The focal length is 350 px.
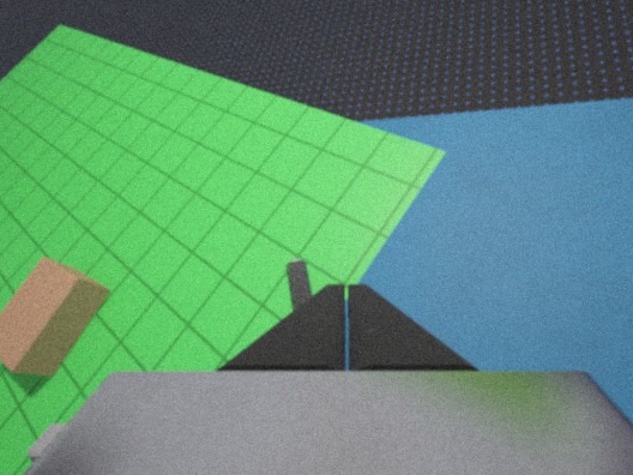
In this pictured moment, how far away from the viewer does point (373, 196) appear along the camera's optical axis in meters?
0.20

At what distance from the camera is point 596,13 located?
1.11 m

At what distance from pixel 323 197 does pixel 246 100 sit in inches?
4.91

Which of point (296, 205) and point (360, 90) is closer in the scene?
point (296, 205)

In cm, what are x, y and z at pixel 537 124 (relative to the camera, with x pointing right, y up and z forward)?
(12.2, 6.2, 18.5)

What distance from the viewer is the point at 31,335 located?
0.21m

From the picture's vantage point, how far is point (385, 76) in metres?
1.32

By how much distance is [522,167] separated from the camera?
17.7 cm

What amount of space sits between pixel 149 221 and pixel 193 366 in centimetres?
11.8

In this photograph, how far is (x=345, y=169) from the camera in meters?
0.22

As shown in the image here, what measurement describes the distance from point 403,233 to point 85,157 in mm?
299

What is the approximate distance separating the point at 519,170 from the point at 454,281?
7.0cm

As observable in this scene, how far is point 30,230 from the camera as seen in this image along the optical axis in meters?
0.31

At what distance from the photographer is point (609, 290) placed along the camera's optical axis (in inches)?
5.44

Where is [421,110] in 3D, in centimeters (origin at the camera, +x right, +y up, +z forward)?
(36.4, 43.3, 118.7)

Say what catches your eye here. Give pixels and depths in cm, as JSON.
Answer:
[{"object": "box", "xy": [44, 318], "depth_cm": 21.8}]
